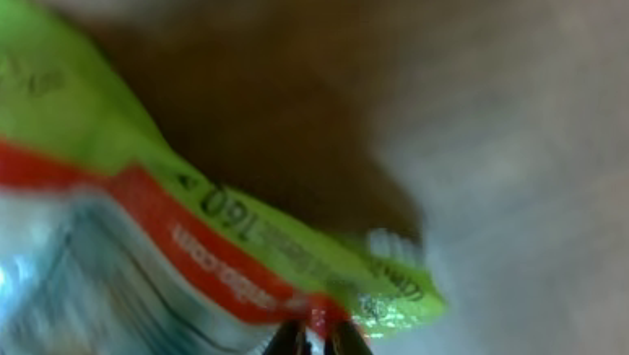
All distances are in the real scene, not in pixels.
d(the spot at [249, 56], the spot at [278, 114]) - 1.2 centimeters.
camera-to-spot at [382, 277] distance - 10.5 centimeters.
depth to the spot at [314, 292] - 10.3 centimeters.
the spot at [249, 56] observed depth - 9.0 centimeters.
